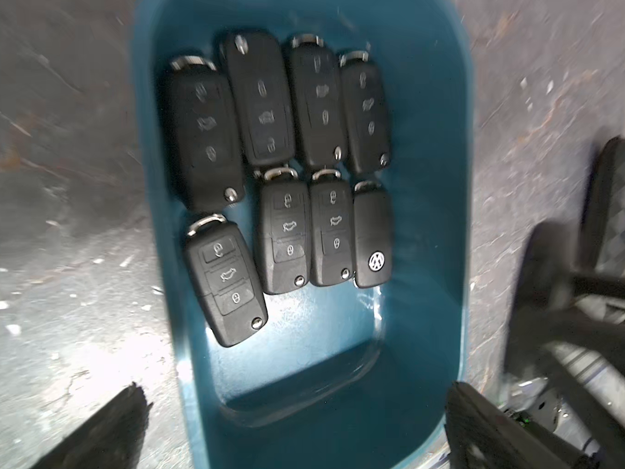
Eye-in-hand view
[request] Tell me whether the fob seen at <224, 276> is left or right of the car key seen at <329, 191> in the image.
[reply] left
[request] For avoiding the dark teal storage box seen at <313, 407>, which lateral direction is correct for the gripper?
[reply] left
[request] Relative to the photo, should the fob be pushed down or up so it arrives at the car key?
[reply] up
